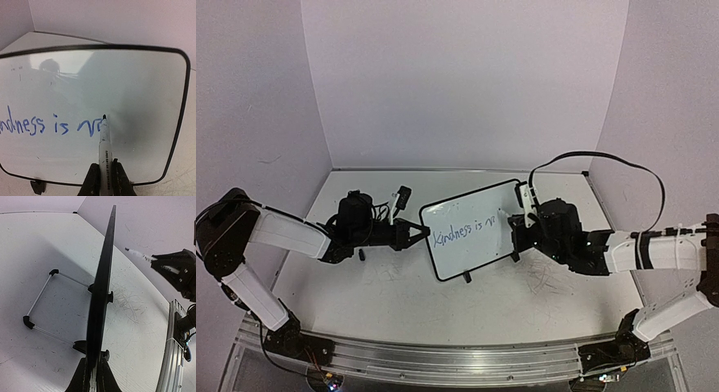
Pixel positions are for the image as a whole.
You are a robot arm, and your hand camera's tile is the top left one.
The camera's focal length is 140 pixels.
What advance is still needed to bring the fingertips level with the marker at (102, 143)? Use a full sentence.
The forward offset of the marker at (102, 143) from the gripper's fingertips along the tool axis is 1.7 centimeters.
